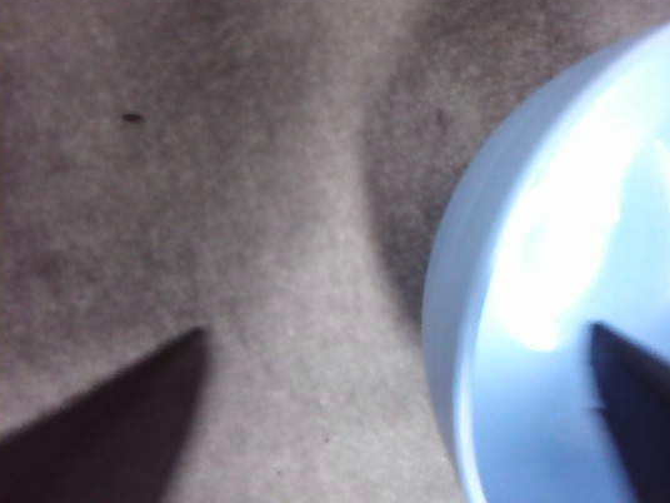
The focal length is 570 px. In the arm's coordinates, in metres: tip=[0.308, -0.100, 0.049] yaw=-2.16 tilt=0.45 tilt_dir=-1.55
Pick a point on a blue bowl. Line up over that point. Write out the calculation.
Blue bowl: at (624, 202)
Spot straight below the gripper: (404, 339)
Error right in the image ~ 0.073 m
Error up in the image ~ 0.025 m
Image right, in the arm's axes = (cos(yaw), sin(yaw)) = (cos(-2.16), sin(-2.16)) = (-0.556, -0.831)
Image up, in the arm's axes = (-sin(yaw), cos(yaw)) = (0.831, -0.556)
Move = error right * image right + error up * image up = 0.073 * (-0.556, -0.831) + 0.025 * (0.831, -0.556) = (-0.020, -0.075) m
Goal = tip + move = (0.308, -0.100) + (-0.020, -0.075) = (0.288, -0.175) m
Length of the move = sqrt((-0.020)**2 + (-0.075)**2) = 0.078 m
Lined up already (within 0.02 m)? 0.078 >= 0.02, so no
